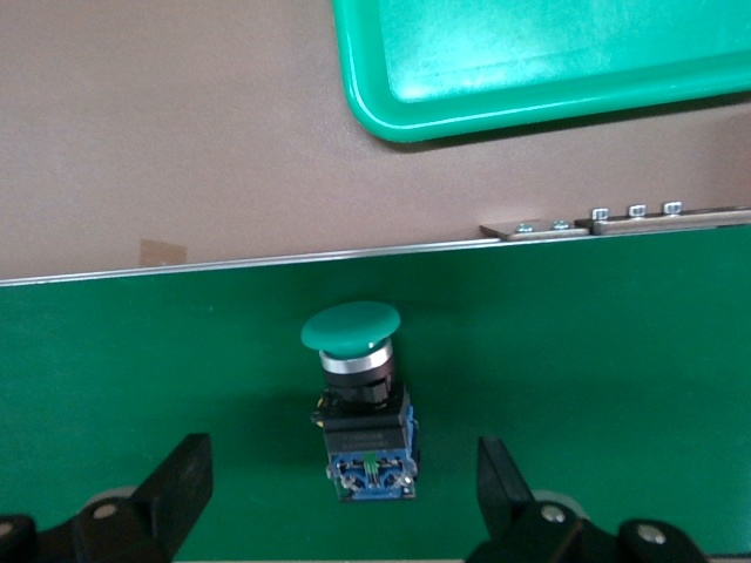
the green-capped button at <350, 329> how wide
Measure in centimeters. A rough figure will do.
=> 4cm
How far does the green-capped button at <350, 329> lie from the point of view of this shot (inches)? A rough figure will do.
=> 7in
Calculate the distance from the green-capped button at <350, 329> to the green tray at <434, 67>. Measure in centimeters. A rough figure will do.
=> 15cm
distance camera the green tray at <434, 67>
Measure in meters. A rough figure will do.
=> 0.24m
